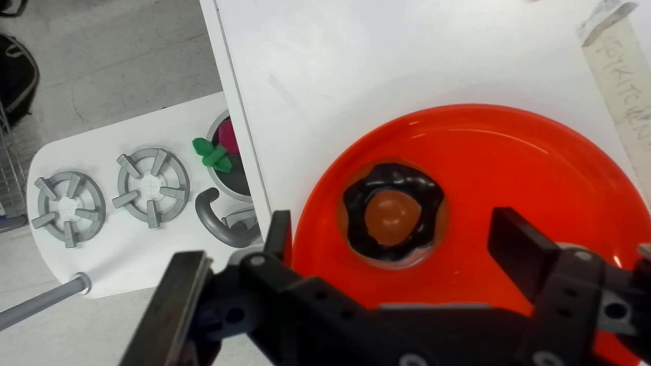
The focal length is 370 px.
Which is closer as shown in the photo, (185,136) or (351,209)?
(351,209)

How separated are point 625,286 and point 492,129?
10.7 cm

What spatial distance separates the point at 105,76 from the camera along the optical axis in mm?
1137

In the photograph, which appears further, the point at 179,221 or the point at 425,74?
the point at 179,221

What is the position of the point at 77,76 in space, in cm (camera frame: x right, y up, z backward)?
(-76.2, 32.8, -115.2)

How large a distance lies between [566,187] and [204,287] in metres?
0.186

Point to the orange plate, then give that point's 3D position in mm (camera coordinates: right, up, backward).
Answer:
(493, 153), at (92, 16, -203)

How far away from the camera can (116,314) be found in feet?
4.027

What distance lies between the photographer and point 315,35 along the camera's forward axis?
0.733ft

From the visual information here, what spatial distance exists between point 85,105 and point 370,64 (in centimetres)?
122.5

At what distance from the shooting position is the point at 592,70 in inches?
7.76

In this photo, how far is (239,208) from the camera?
0.651 metres

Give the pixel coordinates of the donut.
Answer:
[393, 216]

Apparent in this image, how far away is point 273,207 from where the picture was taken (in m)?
0.240

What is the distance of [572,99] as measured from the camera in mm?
200

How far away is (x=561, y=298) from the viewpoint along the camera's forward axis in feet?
0.296

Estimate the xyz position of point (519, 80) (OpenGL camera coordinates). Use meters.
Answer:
(0.107, 0.056, -0.205)

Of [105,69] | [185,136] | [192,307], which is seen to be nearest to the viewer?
[192,307]

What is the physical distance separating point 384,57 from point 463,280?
0.455 feet
